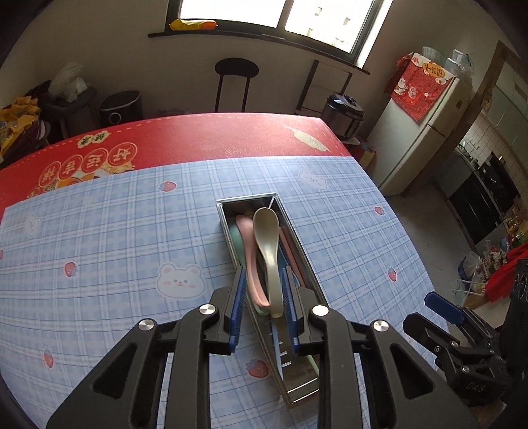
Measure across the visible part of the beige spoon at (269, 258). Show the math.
Physical size: about 14.9 cm
Opposite edges: (264, 207), (276, 318)
Size in pixels = sqrt((276 - 264)^2 + (318 - 207)^2) = 112 px
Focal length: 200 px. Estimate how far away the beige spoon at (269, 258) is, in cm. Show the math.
Depth = focal length * physical size / size in pixels = 200 * 14.9 / 112 = 26.6 cm
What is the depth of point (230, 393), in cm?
17.4
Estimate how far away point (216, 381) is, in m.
0.18
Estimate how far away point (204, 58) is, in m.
0.82
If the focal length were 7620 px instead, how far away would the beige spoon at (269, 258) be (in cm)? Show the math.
Depth = focal length * physical size / size in pixels = 7620 * 14.9 / 112 = 1013.7 cm
